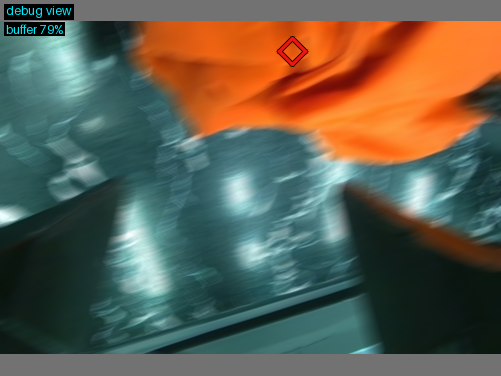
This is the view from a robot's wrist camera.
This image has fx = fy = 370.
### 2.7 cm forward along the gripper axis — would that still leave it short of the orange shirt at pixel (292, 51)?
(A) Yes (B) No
(A) Yes

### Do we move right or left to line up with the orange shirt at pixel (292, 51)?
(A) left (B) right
(B) right

